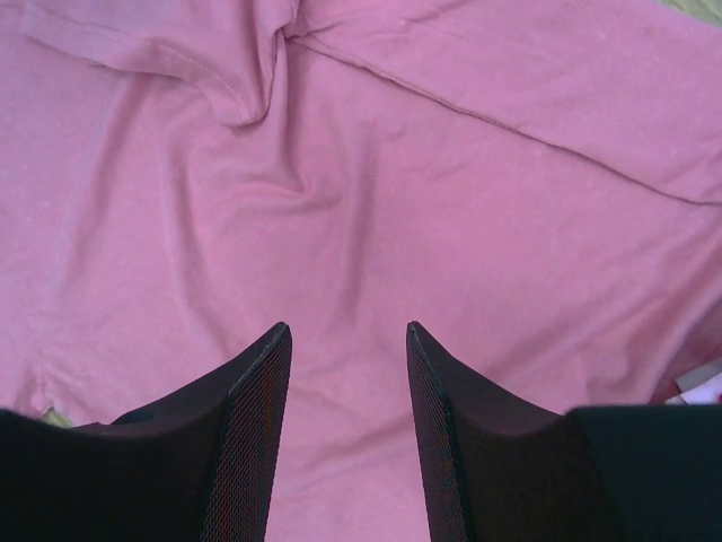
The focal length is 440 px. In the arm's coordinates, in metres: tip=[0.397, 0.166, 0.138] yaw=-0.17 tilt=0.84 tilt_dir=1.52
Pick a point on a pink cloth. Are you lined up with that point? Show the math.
Pink cloth: at (504, 185)
Going straight down, the gripper lands at: (381, 298)
Gap right in the picture ≈ 0.071 m
Gap up in the picture ≈ 0.065 m
Picture right, in the arm's axes = (cos(yaw), sin(yaw)) = (cos(-0.17), sin(-0.17)) = (0.986, -0.169)
Picture up, in the arm's axes = (-sin(yaw), cos(yaw)) = (0.169, 0.986)
Move = gap right × picture right + gap up × picture up = 0.071 × (0.986, -0.169) + 0.065 × (0.169, 0.986) = (0.081, 0.052) m
Target = tip + move = (0.397, 0.166) + (0.081, 0.052) = (0.478, 0.218) m
Length of the move = √(0.081² + 0.052²) = 0.096 m
Lined up (within 0.02 m)? 0.096 ≥ 0.02, so no
